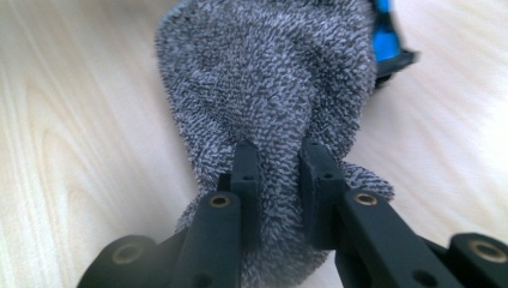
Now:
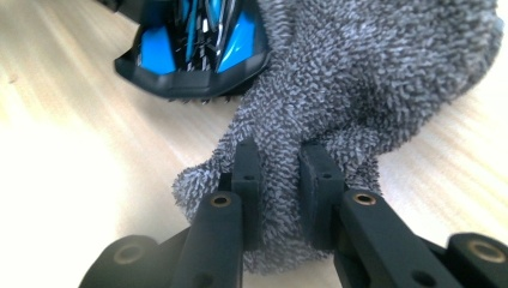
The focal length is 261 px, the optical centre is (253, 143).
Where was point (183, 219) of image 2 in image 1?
hidden
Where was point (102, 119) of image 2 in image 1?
hidden
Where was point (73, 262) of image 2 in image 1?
hidden
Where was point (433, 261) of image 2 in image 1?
on the gripper
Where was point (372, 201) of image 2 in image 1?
on the gripper
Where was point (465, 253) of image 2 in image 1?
on the gripper
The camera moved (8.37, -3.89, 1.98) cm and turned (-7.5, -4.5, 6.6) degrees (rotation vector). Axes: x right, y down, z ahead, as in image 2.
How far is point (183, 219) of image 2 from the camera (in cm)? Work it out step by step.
Match in image 1: hidden, so can't triangulate
Depth: about 12.2 cm
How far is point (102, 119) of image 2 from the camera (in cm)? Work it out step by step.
Match in image 1: hidden, so can't triangulate
Depth: about 14.3 cm
